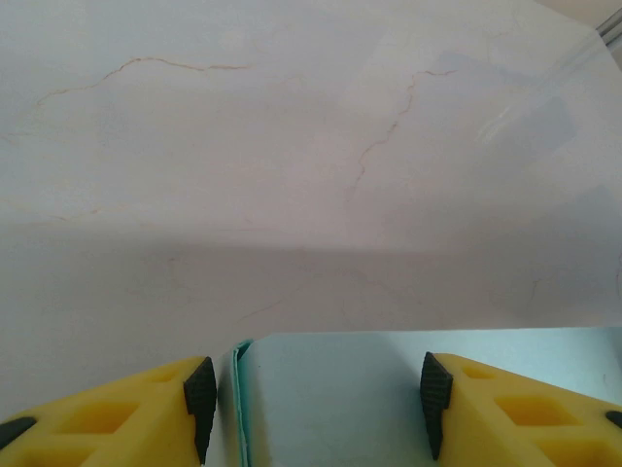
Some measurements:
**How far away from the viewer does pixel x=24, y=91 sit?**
0.190 m

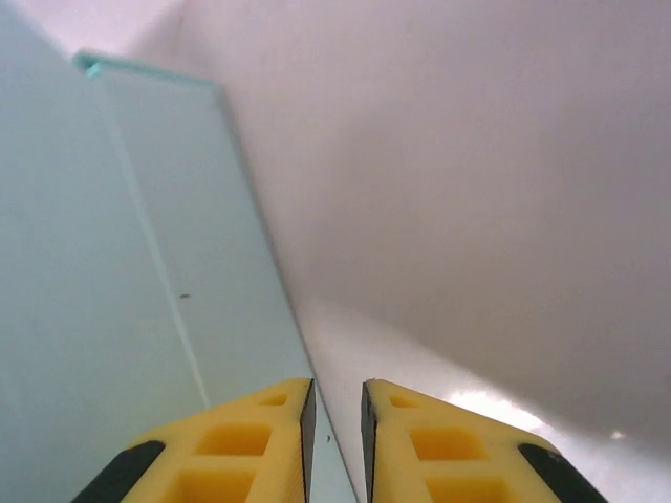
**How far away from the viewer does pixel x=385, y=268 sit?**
0.108 m

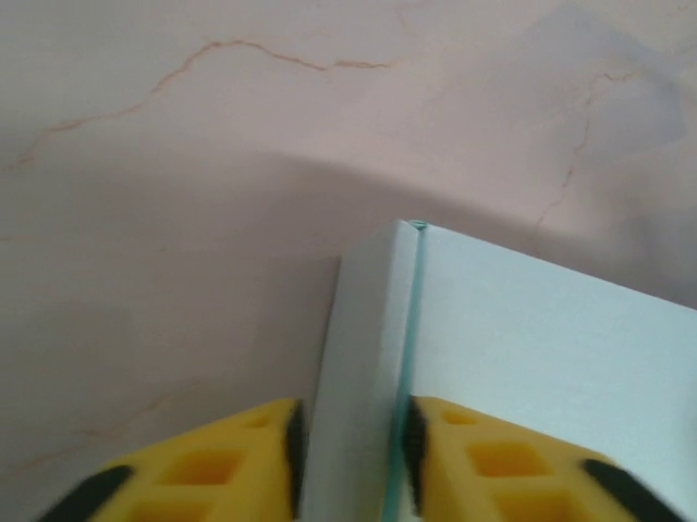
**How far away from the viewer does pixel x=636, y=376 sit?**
0.125 m

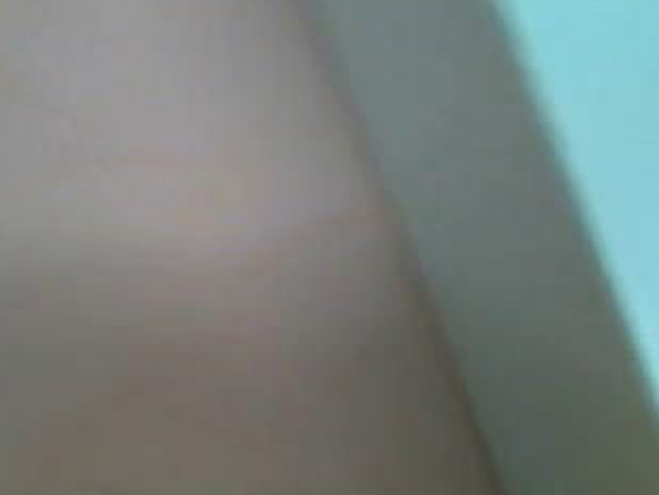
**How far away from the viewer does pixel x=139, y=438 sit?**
0.092 m

